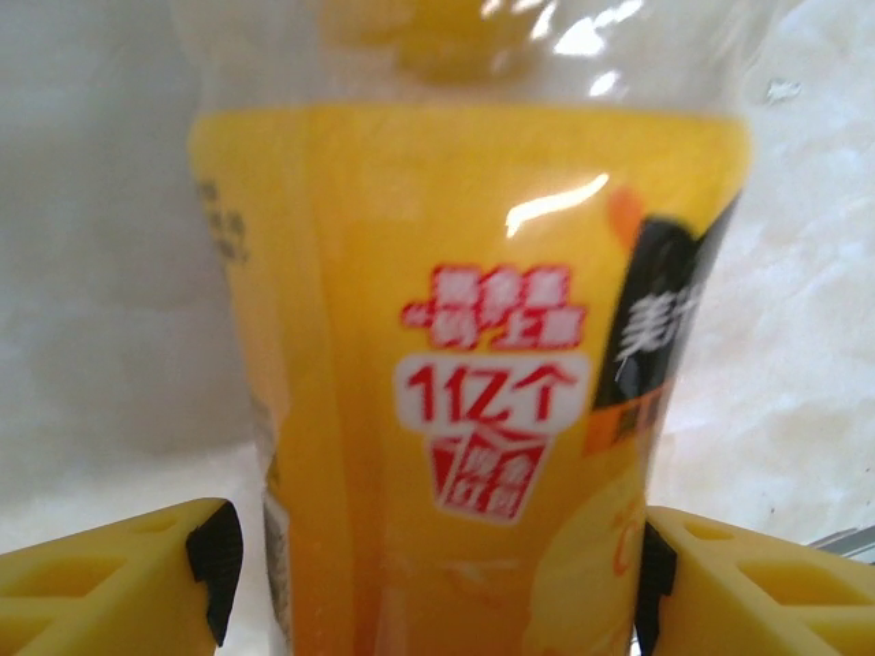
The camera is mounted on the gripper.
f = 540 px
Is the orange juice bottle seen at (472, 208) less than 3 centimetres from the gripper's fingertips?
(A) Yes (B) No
B
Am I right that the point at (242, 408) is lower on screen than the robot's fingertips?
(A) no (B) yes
A
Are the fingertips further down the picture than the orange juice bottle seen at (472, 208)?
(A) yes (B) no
A
